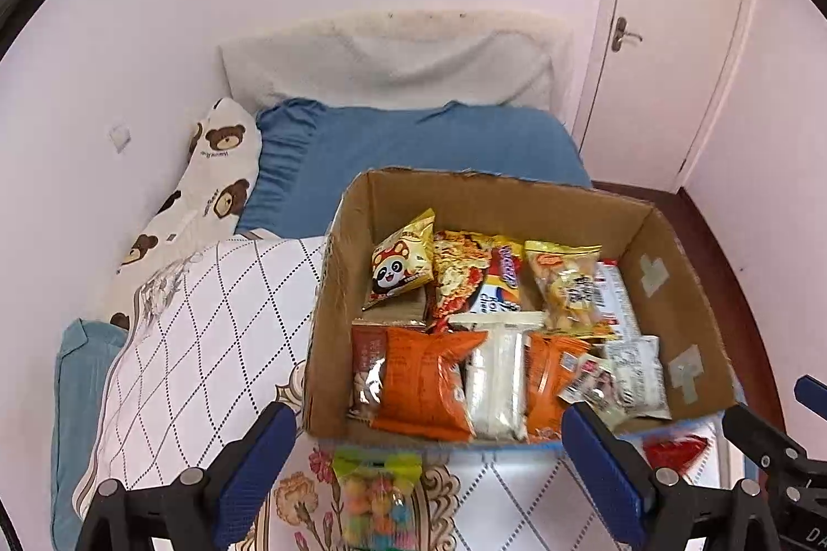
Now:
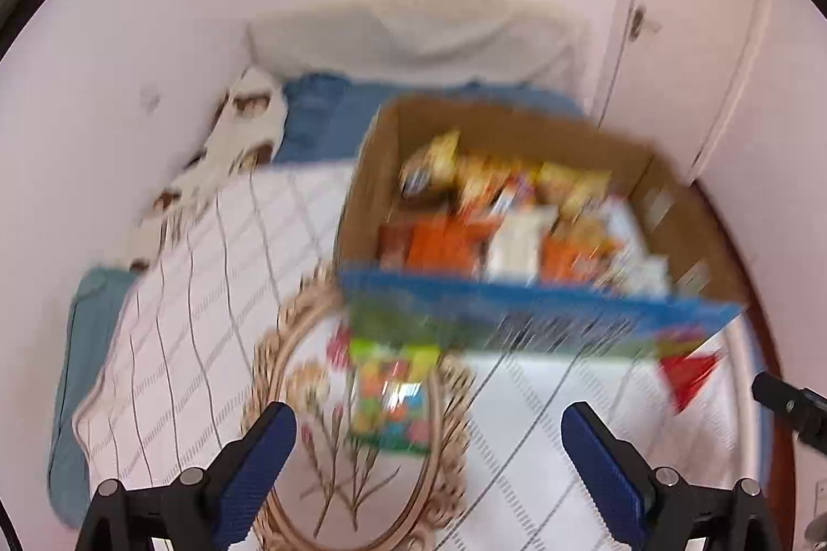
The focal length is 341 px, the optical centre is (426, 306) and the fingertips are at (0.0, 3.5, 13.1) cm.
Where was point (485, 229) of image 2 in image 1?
[465, 341]
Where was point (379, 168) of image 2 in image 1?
[349, 259]
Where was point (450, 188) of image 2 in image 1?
[428, 280]
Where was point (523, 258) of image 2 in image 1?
[508, 383]
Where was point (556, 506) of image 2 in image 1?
out of view
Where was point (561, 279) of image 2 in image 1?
[547, 390]
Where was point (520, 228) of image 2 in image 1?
[503, 338]
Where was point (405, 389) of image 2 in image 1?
[391, 502]
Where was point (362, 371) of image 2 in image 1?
[347, 488]
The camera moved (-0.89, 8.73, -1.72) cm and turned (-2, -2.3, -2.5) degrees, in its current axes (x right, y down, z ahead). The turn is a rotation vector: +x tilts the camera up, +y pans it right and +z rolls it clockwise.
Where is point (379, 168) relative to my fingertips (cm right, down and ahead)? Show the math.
In image 1: (349, 259)
Lens distortion: too large to triangulate
Depth ≈ 31.1 cm
Right of the camera ≈ -4.6 cm
Down from the camera ≈ -13.5 cm
Offset = (right, down, depth) - fingertips = (-4.6, -13.5, 31.1) - (0.0, 3.5, 13.1) = (-4.6, -17.0, 18.0) cm
Between the fingers? no
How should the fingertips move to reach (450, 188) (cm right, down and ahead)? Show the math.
In image 1: (428, 280)
Lens distortion: too large to triangulate
Depth ≈ 33.3 cm
Right of the camera ≈ 2.4 cm
Down from the camera ≈ -12.1 cm
Offset = (right, down, depth) - fingertips = (2.4, -12.1, 33.3) - (0.0, 3.5, 13.1) = (2.4, -15.6, 20.2) cm
Between the fingers? no
